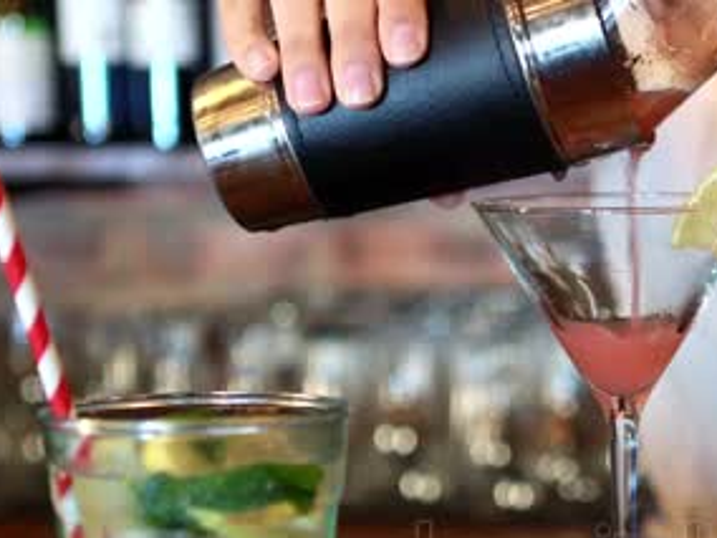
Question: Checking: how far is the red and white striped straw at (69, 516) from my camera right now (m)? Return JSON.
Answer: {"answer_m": 0.856}

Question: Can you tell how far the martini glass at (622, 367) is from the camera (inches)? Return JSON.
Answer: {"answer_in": 42.3}

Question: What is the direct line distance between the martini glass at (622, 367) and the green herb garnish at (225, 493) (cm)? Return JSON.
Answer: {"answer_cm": 26.1}

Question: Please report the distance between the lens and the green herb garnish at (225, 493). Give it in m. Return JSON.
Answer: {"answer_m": 0.842}

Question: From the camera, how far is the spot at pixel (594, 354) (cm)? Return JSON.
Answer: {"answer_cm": 107.4}

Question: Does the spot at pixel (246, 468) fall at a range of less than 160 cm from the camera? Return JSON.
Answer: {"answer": true}

